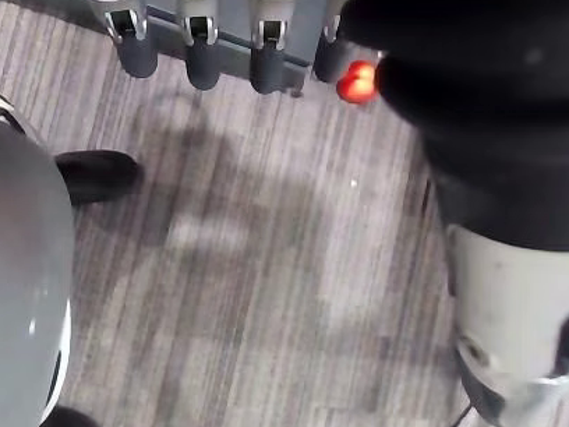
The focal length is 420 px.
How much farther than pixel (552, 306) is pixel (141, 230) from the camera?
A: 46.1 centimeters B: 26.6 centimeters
A
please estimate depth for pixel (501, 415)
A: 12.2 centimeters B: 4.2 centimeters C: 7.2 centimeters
A
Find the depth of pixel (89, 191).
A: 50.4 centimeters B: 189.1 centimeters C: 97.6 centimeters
A
